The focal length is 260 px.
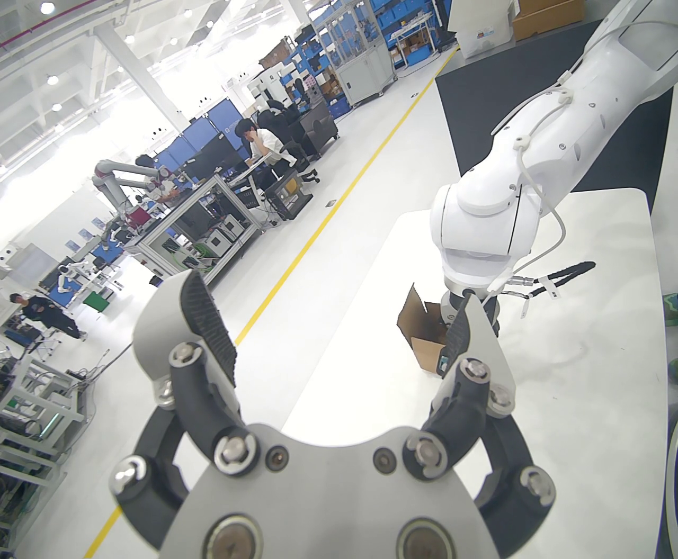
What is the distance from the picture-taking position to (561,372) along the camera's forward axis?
37.5cm

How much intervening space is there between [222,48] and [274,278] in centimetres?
779.6

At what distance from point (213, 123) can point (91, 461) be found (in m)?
7.706

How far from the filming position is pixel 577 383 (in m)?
0.355

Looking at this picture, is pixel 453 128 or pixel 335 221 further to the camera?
pixel 335 221

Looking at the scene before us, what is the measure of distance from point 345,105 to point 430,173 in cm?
497.6

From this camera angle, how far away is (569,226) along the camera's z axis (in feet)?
1.702

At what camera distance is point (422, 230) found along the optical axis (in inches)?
30.24

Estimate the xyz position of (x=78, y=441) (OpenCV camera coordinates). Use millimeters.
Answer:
(-2684, 1696, 2434)

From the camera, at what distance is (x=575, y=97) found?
24.6 centimetres

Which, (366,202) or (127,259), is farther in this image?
(127,259)

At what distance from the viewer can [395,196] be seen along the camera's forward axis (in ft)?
7.523

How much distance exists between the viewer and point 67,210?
19.304ft

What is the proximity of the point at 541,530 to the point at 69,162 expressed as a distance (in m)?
9.248

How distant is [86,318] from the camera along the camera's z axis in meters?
6.099

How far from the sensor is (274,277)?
2.469 metres

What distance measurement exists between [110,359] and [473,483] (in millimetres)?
4532

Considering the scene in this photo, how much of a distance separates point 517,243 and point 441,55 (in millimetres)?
7022

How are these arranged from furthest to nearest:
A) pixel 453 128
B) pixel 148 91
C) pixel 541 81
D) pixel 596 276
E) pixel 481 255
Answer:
pixel 148 91 → pixel 453 128 → pixel 541 81 → pixel 596 276 → pixel 481 255

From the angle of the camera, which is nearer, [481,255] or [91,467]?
[481,255]

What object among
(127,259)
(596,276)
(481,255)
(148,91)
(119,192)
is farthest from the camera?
(127,259)

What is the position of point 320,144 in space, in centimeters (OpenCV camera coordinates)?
(-16.6, -239.8, 434.2)

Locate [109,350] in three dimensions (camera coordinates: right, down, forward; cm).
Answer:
(-333.2, 103.1, 363.9)
